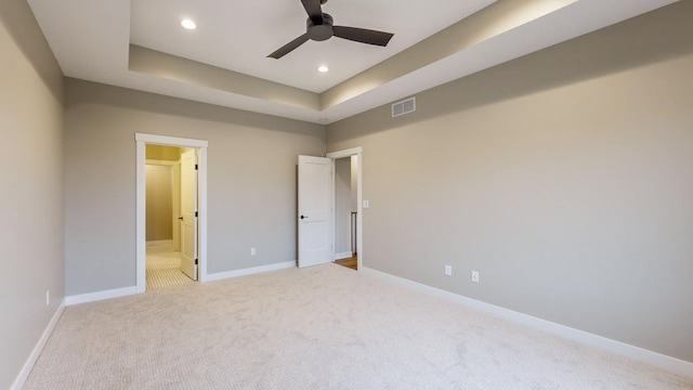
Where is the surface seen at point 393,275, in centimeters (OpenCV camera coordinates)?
(71, 121, 449)

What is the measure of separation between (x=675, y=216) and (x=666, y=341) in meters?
0.96

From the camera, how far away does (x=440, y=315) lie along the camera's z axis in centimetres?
326

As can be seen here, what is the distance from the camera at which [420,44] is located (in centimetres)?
331

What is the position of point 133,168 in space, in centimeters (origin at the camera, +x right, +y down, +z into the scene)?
(-282, -35, 395)

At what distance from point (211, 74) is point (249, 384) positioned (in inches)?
143

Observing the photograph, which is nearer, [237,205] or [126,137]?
[126,137]

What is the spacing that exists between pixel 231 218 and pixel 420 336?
3.35 meters

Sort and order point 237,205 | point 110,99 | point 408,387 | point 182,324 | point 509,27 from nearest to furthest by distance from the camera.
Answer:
point 408,387 → point 509,27 → point 182,324 → point 110,99 → point 237,205

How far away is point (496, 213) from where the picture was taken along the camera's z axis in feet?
10.8

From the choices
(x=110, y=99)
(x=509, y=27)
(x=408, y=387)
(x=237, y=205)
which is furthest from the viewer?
(x=237, y=205)

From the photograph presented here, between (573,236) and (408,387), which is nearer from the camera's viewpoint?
(408,387)

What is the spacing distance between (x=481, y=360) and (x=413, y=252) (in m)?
1.89

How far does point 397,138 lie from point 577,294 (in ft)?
9.16

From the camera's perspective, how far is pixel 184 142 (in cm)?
433

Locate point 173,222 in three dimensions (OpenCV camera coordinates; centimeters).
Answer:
(-429, 69, 742)

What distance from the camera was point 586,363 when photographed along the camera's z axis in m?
2.34

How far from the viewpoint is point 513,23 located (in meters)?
2.54

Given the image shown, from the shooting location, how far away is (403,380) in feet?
6.93

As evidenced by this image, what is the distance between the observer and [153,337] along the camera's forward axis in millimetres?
2750

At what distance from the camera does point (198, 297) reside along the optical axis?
3.81 meters

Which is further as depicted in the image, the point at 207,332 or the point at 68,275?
the point at 68,275

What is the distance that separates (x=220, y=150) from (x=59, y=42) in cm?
214
